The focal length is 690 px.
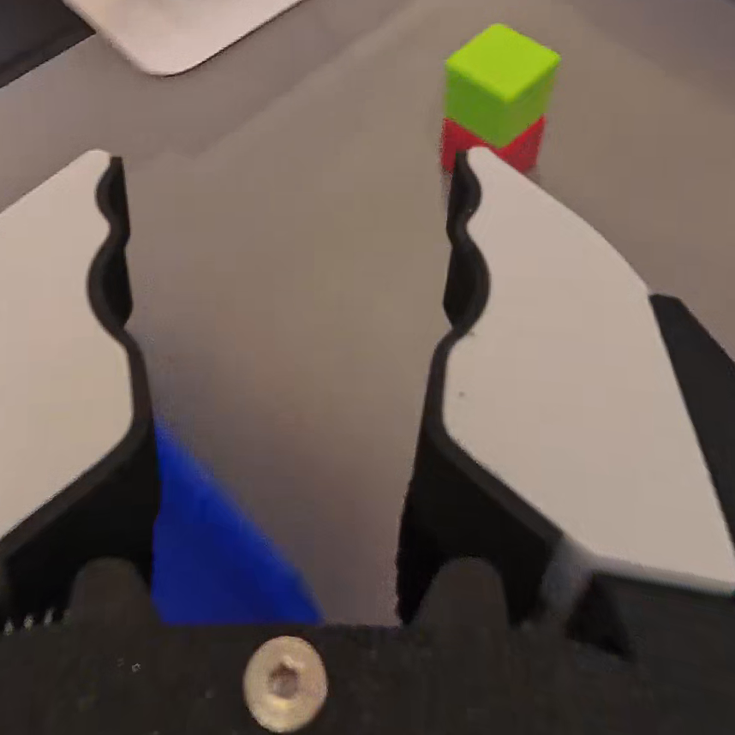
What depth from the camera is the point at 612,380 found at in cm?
8.3

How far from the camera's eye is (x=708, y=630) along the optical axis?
0.215 ft

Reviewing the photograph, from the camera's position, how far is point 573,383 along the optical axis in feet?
0.271

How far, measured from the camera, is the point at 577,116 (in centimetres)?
41.7

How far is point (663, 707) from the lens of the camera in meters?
0.057

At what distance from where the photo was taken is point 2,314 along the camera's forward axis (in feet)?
0.272

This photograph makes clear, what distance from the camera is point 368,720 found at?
0.055 m

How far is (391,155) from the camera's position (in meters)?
0.411

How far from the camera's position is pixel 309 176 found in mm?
408
